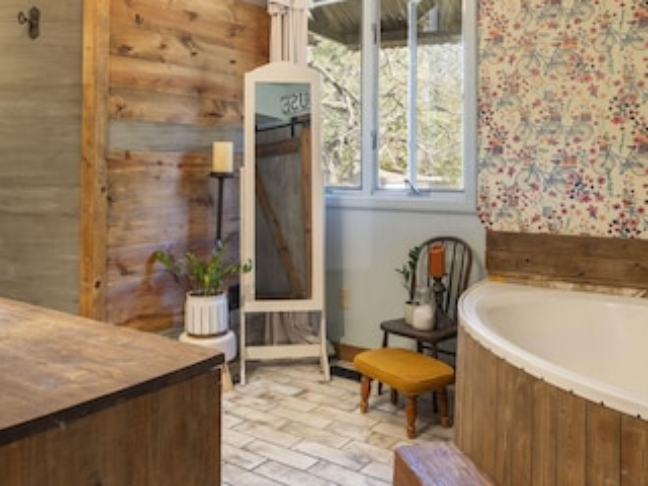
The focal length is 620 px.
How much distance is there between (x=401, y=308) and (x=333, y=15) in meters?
1.90

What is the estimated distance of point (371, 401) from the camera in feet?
10.8

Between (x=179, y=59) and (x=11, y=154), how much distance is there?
1.00 metres

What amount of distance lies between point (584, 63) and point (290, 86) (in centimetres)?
161

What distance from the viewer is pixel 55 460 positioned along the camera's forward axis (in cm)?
95

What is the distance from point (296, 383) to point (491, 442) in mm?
1551

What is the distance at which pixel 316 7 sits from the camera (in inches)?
154

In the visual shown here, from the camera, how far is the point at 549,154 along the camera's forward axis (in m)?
3.00

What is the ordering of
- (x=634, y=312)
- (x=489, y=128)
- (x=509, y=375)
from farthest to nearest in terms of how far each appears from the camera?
(x=489, y=128) > (x=634, y=312) > (x=509, y=375)

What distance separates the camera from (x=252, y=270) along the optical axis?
11.8 feet

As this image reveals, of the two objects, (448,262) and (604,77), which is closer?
(604,77)

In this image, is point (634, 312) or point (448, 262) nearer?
point (634, 312)

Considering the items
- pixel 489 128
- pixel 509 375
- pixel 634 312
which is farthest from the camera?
pixel 489 128

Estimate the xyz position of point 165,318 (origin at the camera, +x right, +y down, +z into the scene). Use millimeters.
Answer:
(-864, 402, 3455)

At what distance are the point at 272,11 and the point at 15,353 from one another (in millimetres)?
3149

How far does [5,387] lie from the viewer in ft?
3.40

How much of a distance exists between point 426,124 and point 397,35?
0.57 metres

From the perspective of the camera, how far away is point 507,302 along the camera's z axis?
281cm

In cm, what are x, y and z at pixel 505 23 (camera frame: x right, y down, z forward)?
(94, -114, 307)

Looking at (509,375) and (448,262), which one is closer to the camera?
(509,375)

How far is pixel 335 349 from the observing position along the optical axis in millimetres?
3915

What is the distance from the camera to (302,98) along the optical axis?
3563 millimetres

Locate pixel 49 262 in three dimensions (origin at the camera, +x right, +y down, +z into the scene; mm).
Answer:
(-1335, 83, 3073)
